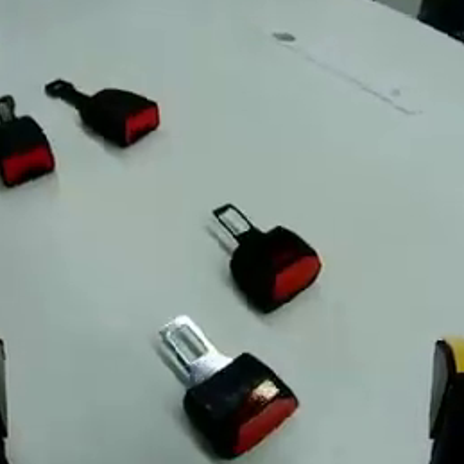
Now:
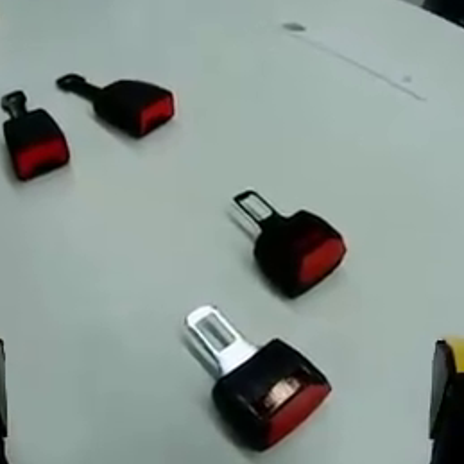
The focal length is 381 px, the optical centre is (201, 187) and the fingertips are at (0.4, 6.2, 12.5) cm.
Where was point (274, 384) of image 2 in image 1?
[244, 396]
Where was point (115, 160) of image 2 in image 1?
[100, 169]
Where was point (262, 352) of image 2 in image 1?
[232, 364]
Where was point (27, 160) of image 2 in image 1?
[13, 166]
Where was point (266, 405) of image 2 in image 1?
[234, 416]
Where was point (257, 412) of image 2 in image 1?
[226, 422]
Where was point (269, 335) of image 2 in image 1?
[240, 349]
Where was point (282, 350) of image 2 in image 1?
[251, 363]
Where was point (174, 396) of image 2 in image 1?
[148, 405]
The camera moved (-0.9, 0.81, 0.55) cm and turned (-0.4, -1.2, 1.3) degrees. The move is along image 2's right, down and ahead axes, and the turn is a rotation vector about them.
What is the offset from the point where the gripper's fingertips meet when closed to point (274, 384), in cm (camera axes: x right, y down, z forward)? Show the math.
In image 1: (244, 396)
Lens distortion: too large to triangulate
Depth ≈ 17.9 cm
Right of the camera ≈ 3.9 cm
Down from the camera ≈ 10.4 cm
Offset = (right, down, depth) − fingertips = (3.9, 10.4, 17.9) − (0.4, 6.2, 12.5) = (3.5, 4.2, 5.4) cm
If I closed now, would that point be between the fingertips? no
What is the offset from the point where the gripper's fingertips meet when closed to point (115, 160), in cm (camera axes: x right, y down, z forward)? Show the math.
In image 1: (100, 169)
Lens distortion: small
Without the rotation = (100, 169) rotated by (0.4, 1.2, -1.3) degrees = (108, 169)
Parallax in y = 169 − 160 = 9 px, too small to triangulate
Depth ≈ 34.3 cm
Right of the camera ≈ -7.9 cm
Down from the camera ≈ -2.5 cm
Offset = (right, down, depth) − fingertips = (-7.9, -2.5, 34.3) − (0.4, 6.2, 12.5) = (-8.3, -8.7, 21.8) cm
If I closed now, would that point be between the fingertips? no
